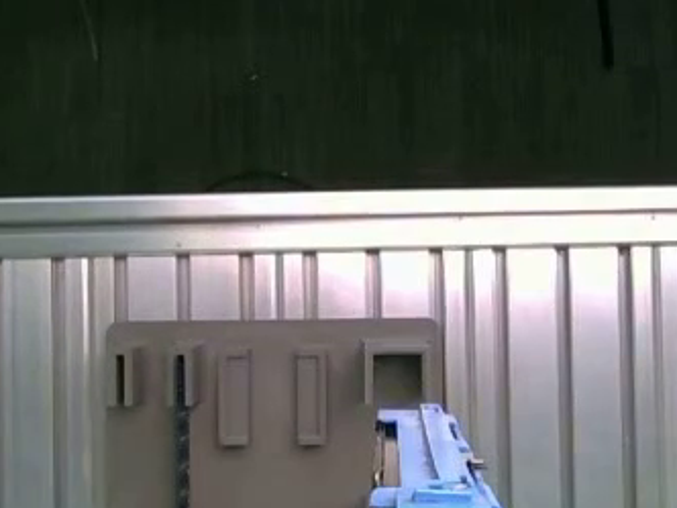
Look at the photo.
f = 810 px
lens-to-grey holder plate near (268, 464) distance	1.6 feet.
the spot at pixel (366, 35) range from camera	4.2 feet.
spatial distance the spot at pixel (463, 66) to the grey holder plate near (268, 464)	3.1 feet.
